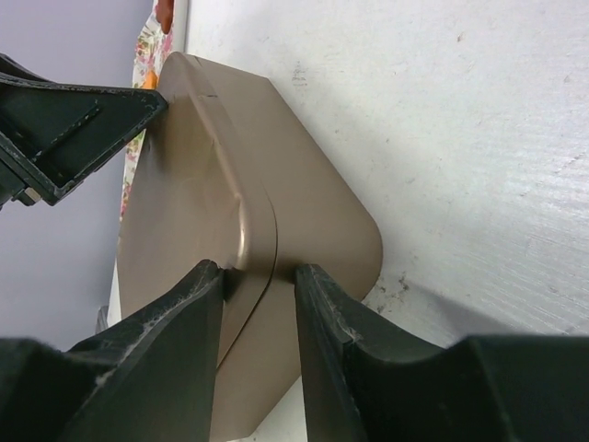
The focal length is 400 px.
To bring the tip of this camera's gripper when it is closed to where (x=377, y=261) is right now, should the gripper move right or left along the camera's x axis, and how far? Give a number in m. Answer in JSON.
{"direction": "right", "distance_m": 0.047}

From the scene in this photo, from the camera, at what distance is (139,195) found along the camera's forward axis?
0.858ft

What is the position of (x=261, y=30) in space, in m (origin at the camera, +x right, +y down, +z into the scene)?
(-0.024, -0.136, 0.284)

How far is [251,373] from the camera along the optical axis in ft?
0.590

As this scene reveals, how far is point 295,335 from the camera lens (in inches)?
6.89

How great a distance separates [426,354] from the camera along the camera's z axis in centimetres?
7.0

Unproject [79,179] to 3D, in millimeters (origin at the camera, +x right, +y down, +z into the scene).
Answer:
(-123, -24, 220)

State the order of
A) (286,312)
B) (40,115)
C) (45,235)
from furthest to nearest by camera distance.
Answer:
(45,235), (40,115), (286,312)

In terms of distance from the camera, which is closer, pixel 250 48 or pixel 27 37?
pixel 250 48

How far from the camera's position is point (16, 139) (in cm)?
20.5

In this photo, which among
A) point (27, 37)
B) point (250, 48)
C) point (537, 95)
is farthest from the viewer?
point (27, 37)

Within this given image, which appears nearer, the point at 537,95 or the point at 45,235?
the point at 537,95

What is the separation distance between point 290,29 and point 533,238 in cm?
19.3

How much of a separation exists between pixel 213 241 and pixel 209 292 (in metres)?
0.044

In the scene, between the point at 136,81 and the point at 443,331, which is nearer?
the point at 443,331

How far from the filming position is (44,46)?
581 mm

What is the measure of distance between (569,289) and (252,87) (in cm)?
18.3

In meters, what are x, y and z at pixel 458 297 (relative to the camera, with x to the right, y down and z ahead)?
(0.056, 0.026, 0.140)

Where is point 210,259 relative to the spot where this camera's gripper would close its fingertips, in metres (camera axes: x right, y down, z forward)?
(-0.020, -0.003, 0.006)

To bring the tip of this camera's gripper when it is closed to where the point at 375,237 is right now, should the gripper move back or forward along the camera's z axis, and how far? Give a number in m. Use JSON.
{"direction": "forward", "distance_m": 0.018}

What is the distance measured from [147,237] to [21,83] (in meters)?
0.105

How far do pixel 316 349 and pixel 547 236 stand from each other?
2.94 inches

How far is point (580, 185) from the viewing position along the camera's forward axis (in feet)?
0.372

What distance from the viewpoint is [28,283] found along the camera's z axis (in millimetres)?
674

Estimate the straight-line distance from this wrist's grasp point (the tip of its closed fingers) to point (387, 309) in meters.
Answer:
0.057

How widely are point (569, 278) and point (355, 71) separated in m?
0.128

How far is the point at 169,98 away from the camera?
230mm
